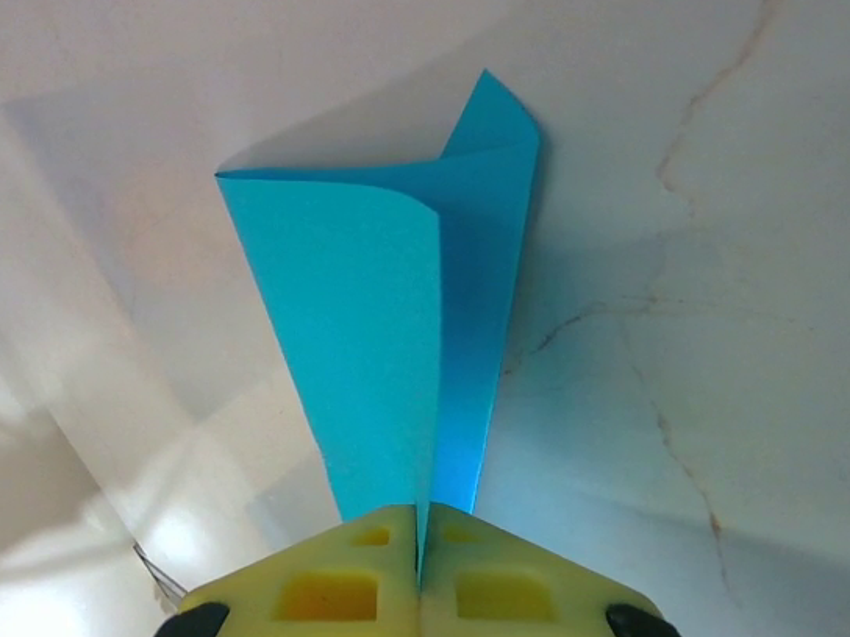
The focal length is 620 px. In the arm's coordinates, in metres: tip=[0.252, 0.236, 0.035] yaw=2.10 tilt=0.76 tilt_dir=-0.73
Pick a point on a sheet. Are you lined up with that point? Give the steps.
Sheet: pixel (383, 334)
Going straight down, the gripper lands at: (512, 442)
Offset right in the picture ≈ -0.026 m
Offset up in the picture ≈ 0.013 m
Picture right, in the arm's axes = (cos(yaw), sin(yaw)) = (cos(2.10), sin(2.10)) = (-0.505, 0.863)
Picture up, in the arm's axes = (-sin(yaw), cos(yaw)) = (-0.863, -0.505)
Move = offset right × picture right + offset up × picture up = -0.026 × (-0.505, 0.863) + 0.013 × (-0.863, -0.505) = (0.002, -0.029) m
Target = tip + move = (0.252, 0.236) + (0.002, -0.029) = (0.254, 0.207) m
Distance to move = √(0.002² + (-0.029)²) = 0.029 m
Lined up (within 0.02 m)? 0.029 ≥ 0.02, so no
